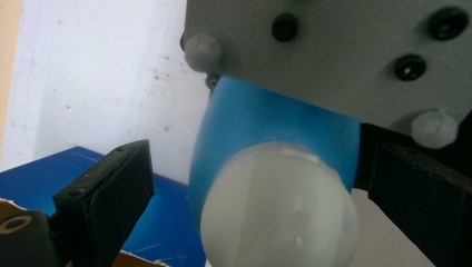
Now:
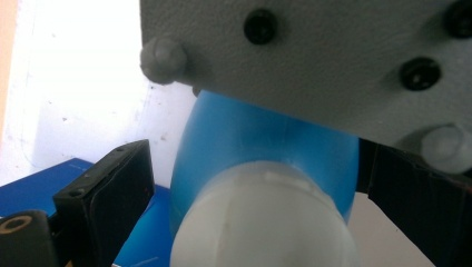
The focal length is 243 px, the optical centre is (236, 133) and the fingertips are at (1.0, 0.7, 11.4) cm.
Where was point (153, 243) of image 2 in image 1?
[155, 232]
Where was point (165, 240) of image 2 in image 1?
[165, 231]
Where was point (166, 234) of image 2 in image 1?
[165, 225]
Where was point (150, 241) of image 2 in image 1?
[153, 229]
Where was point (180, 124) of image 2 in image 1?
[184, 114]
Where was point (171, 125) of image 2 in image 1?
[175, 116]
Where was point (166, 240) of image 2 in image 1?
[166, 230]
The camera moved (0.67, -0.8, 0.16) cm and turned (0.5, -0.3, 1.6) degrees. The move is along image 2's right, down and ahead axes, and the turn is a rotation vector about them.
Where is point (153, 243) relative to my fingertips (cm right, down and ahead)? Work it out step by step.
Match in image 1: (155, 232)
Lens distortion: small
Corrected for the turn = (155, 232) rotated by (-0.5, 0.3, -1.6) degrees = (159, 237)
Disparity in x = 159 - 153 = 6 px, too small to triangulate
Estimated depth ≈ 26.3 cm
Right of the camera ≈ -9.1 cm
Down from the camera ≈ 12.0 cm
From the fingertips = (right, down, depth) - fingertips = (-9.1, 12.0, 26.3) - (1.0, 0.7, 11.4) = (-10.1, 11.3, 14.9) cm
If I closed now, would that point be between the fingertips? no
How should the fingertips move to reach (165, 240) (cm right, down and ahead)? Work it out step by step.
Match in image 1: (165, 231)
Lens distortion: small
Corrected for the turn = (165, 231) rotated by (-0.5, 0.3, -1.6) degrees = (169, 235)
Disparity in y = 235 - 240 = -5 px, too small to triangulate
Estimated depth ≈ 27.1 cm
Right of the camera ≈ -8.0 cm
Down from the camera ≈ 12.1 cm
From the fingertips = (right, down, depth) - fingertips = (-8.0, 12.1, 27.1) - (1.0, 0.7, 11.4) = (-9.0, 11.4, 15.7) cm
If I closed now, would that point be between the fingertips? no
